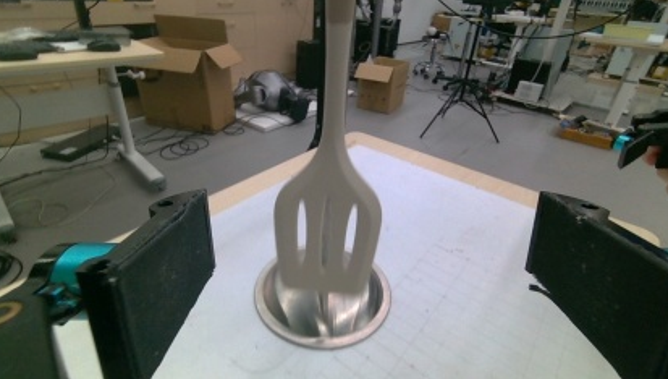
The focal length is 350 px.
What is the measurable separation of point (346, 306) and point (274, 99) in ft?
7.78

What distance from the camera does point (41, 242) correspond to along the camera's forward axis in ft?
4.43

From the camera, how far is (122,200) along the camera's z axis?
1.61m

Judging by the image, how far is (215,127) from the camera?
2.32 m

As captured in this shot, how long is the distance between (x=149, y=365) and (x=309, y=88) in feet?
11.05

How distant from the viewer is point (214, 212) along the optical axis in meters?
0.50

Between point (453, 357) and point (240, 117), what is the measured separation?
7.873 feet

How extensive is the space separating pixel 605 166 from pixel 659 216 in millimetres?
581

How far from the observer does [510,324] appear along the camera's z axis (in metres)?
0.36

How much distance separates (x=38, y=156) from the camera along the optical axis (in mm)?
1899

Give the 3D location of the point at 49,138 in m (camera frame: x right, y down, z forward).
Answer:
(-1.700, -0.304, 2.082)

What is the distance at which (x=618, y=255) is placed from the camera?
0.07 meters

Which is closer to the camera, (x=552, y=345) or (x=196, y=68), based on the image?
(x=552, y=345)

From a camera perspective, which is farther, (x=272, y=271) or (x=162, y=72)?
(x=162, y=72)

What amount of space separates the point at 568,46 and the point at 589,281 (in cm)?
410.5

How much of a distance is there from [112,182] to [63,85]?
1.588ft

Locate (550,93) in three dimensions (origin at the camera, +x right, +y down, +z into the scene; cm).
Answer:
(209.7, -93.2, 336.4)

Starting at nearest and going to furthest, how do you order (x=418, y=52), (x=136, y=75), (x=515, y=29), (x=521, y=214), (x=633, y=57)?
1. (x=521, y=214)
2. (x=136, y=75)
3. (x=633, y=57)
4. (x=515, y=29)
5. (x=418, y=52)

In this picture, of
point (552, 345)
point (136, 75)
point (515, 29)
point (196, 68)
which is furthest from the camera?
point (515, 29)

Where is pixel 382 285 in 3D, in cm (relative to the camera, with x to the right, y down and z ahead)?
(5.5, 10.9, 39.8)

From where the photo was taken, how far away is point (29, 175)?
1733 mm

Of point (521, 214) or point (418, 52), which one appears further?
point (418, 52)

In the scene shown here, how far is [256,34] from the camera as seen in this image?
9.571 ft
